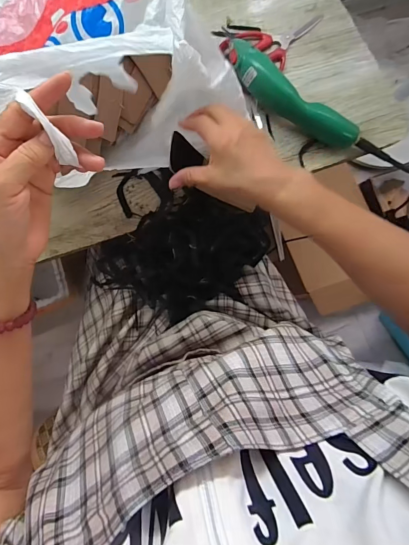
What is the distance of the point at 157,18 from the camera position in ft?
1.09

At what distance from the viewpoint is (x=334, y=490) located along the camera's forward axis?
0.734 ft

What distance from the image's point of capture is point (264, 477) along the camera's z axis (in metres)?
0.23

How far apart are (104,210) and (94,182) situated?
0.04 m

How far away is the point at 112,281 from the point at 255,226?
207mm

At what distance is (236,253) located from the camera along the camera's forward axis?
0.47 metres

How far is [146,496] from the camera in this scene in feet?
0.67

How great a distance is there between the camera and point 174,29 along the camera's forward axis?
326 millimetres

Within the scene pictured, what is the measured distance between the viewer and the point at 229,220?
0.48m

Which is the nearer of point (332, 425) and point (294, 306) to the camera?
point (332, 425)

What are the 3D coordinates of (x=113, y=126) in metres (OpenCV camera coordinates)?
(-0.123, -0.197, 0.441)

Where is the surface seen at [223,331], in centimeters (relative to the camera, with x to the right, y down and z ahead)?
(1.7, 6.0, 41.6)

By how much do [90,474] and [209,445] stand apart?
8.6cm

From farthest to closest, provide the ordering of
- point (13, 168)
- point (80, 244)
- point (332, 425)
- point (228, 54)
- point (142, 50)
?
point (228, 54)
point (80, 244)
point (142, 50)
point (332, 425)
point (13, 168)

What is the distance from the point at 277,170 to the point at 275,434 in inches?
9.60

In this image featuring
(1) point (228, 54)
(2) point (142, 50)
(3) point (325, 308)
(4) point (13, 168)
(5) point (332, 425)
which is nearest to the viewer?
(4) point (13, 168)

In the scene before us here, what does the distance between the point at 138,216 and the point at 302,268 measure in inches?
24.15

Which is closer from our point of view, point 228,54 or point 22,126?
point 22,126

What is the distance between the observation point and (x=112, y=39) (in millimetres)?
289

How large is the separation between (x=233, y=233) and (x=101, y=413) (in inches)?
10.65

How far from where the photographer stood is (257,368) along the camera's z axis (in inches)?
10.90

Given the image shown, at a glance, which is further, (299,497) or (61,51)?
(61,51)

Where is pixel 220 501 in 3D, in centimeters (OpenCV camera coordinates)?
(0.5, 11.9, 21.4)
